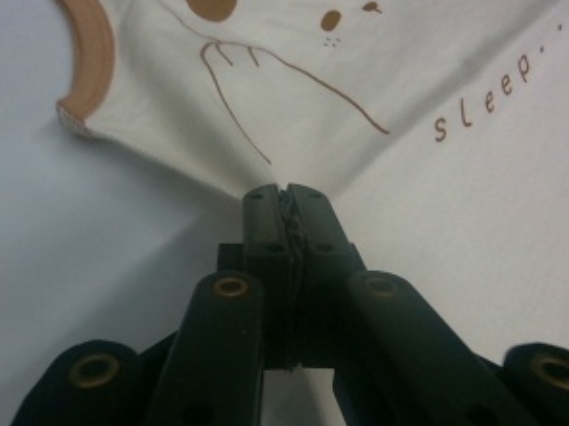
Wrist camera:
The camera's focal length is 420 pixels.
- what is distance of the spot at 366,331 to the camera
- 66 millimetres
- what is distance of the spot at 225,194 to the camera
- 123 millimetres
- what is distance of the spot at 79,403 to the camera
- 51 millimetres
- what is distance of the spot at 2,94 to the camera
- 135 millimetres
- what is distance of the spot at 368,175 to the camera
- 139 millimetres
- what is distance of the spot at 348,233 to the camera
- 126 millimetres
